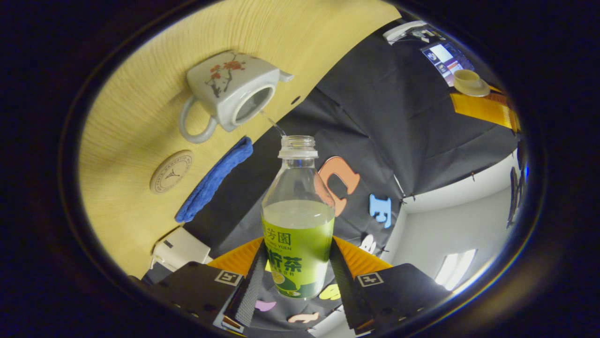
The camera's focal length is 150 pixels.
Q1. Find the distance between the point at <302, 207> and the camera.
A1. Approximately 10.5 cm.

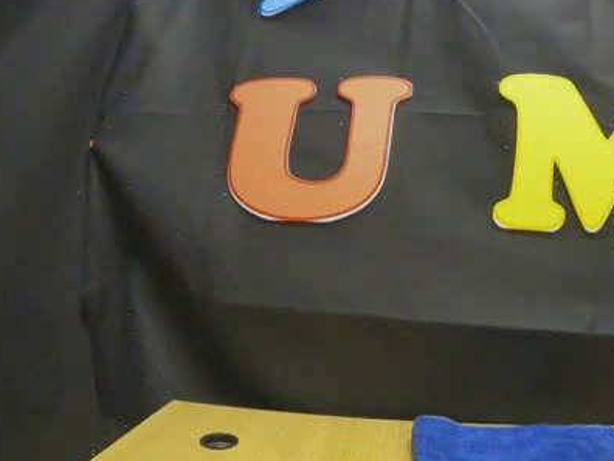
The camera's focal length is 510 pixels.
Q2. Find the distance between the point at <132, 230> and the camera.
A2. Approximately 83.9 cm.

